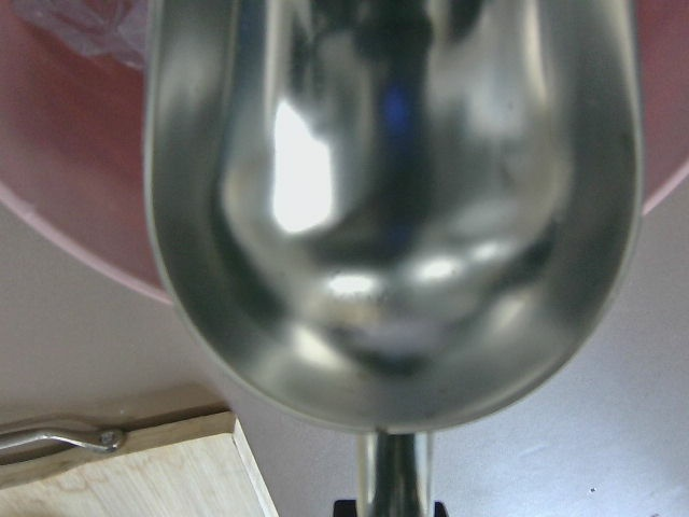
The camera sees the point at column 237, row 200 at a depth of 11 cm.
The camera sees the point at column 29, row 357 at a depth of 25 cm.
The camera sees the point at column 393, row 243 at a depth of 12 cm.
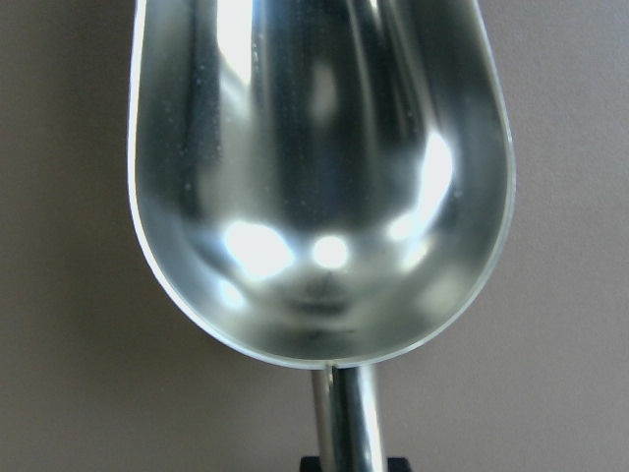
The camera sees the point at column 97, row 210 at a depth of 15 cm.
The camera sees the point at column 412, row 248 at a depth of 14 cm.
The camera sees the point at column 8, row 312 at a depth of 16 cm.
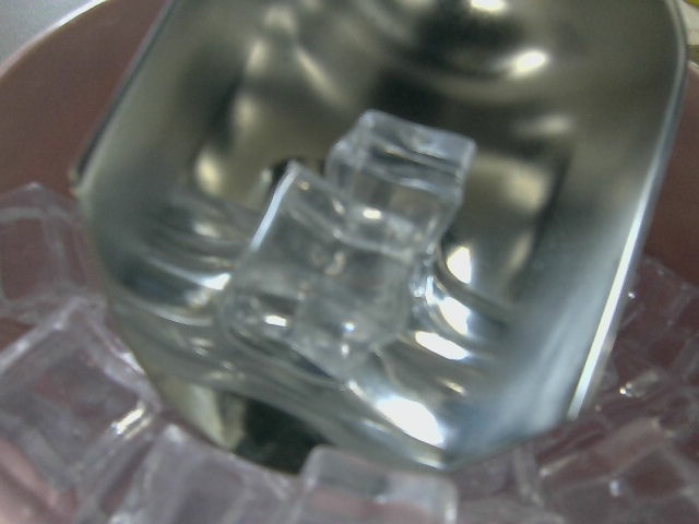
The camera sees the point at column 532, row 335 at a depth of 13 cm.
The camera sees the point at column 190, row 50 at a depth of 15 cm.
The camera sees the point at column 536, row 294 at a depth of 14 cm.
